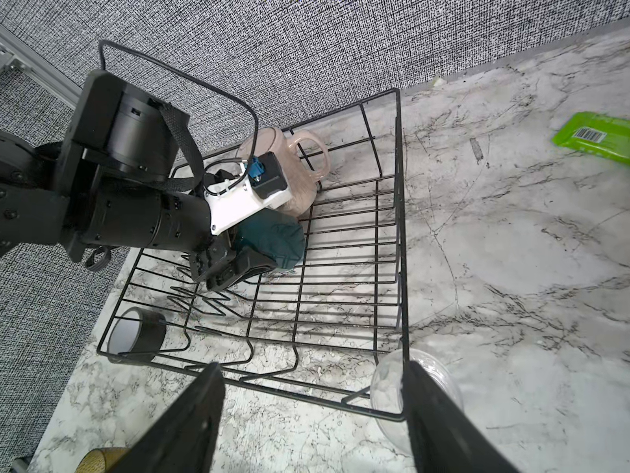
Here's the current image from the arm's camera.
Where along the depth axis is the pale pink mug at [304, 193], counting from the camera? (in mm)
About 414 mm
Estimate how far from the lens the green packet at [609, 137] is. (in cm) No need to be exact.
About 30 cm
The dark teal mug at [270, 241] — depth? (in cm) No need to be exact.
About 32 cm
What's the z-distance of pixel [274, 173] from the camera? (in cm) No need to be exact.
About 24 cm
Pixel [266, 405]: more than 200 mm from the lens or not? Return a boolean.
True
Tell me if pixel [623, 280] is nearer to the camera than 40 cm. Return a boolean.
True
